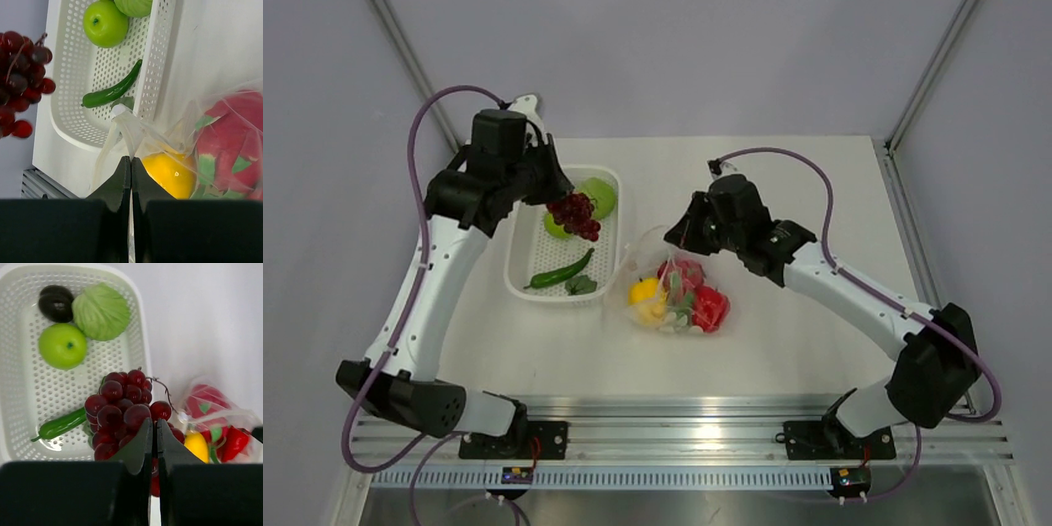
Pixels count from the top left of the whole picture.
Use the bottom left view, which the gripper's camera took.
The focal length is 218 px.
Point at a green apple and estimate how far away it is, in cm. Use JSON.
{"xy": [62, 346], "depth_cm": 34.9}
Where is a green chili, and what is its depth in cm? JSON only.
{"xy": [61, 424], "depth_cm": 38.8}
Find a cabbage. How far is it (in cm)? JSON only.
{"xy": [100, 312], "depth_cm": 36.3}
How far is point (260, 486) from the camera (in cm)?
3.1
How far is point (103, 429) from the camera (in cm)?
17.1
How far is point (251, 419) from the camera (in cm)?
29.6
